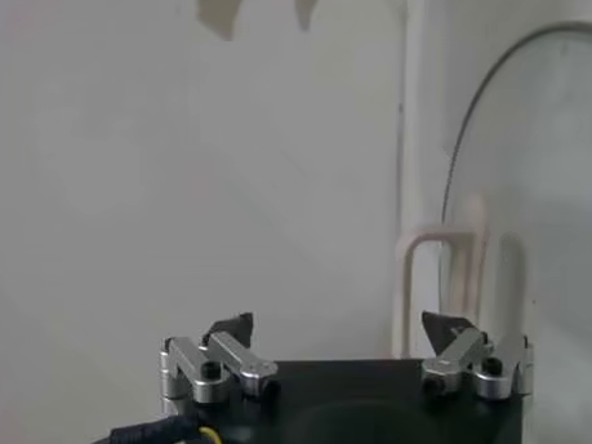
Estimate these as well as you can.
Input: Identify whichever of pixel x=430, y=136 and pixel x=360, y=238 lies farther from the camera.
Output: pixel x=360, y=238
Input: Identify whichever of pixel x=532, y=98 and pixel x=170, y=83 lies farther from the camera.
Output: pixel x=170, y=83
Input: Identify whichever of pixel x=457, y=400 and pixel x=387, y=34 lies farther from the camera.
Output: pixel x=387, y=34
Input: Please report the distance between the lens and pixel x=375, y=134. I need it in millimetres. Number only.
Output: 603
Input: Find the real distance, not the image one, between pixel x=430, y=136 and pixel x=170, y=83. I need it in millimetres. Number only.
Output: 376
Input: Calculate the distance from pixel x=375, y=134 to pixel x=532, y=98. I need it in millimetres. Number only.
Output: 376
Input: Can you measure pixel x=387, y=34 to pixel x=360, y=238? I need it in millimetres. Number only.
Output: 290
